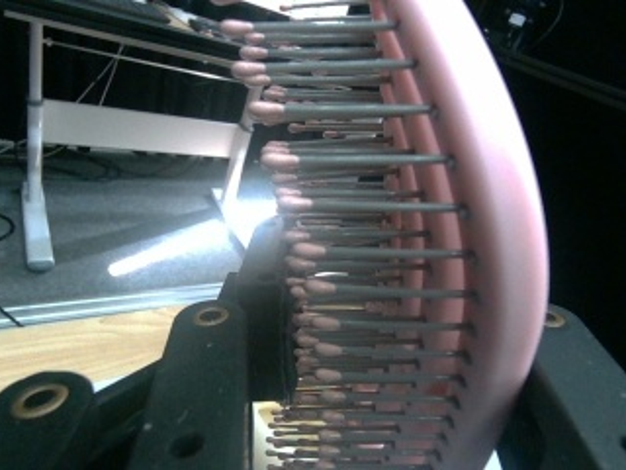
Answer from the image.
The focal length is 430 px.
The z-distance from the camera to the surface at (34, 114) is 1334 mm.
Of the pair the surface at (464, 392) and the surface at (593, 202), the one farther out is the surface at (593, 202).
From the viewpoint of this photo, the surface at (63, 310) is 1184 mm away.
